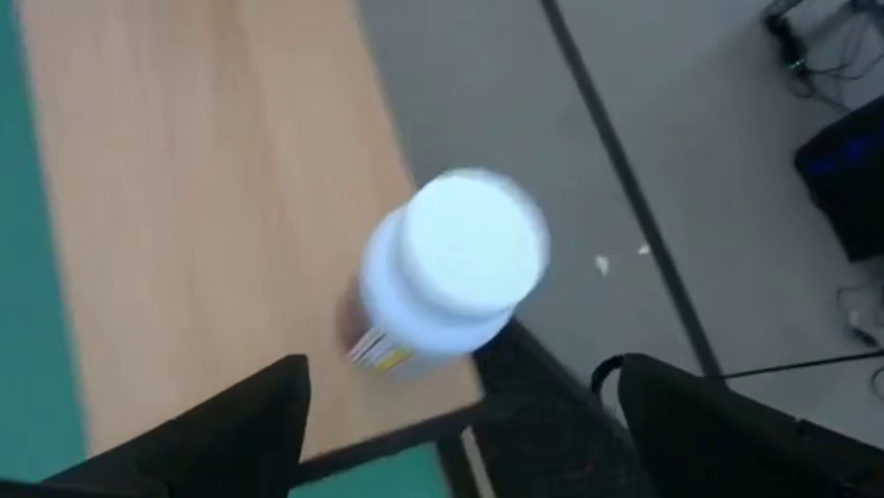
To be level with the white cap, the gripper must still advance 7.3 centimetres.
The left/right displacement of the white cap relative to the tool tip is 0.9 centimetres right.
